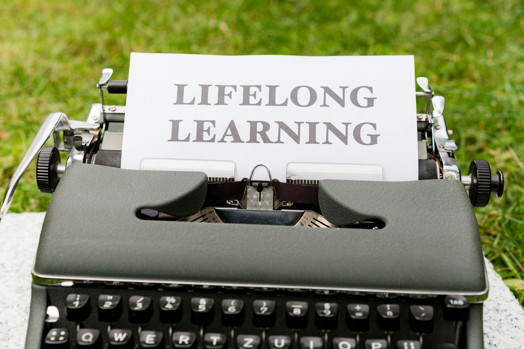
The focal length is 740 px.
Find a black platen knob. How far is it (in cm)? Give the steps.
Position in the image: (47, 169)
Opposite edges: (46, 192), (49, 146)
Size in pixels = sqrt((49 - 46)**2 + (192 - 146)**2) = 46 px
Actual size ~ 3.4 cm
Depth = focal length * actual size / size in pixels = 740 * 3.4 / 46 = 54.7 cm
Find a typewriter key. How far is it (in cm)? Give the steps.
Position in the image: (232, 312)
Opposite edges: (231, 326), (233, 299)
Size in pixels = sqrt((233 - 231)**2 + (326 - 299)**2) = 27 px
Actual size ~ 1.7 cm
Depth = focal length * actual size / size in pixels = 740 * 1.7 / 27 = 46.6 cm
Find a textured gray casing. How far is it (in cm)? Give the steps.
Position in the image: (261, 249)
Opposite edges: (44, 227), (478, 246)
Size in pixels = sqrt((478 - 44)**2 + (246 - 227)**2) = 434 px
Actual size ~ 28.0 cm
Depth = focal length * actual size / size in pixels = 740 * 28.0 / 434 = 47.7 cm
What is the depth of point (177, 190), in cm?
50.4
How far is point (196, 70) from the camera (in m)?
0.569
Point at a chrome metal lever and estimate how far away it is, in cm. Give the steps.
Position in the image: (100, 88)
Opposite edges: (102, 120), (105, 68)
Size in pixels = sqrt((105 - 102)**2 + (120 - 68)**2) = 52 px
Actual size ~ 4.2 cm
Depth = focal length * actual size / size in pixels = 740 * 4.2 / 52 = 59.8 cm
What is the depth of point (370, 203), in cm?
49.5
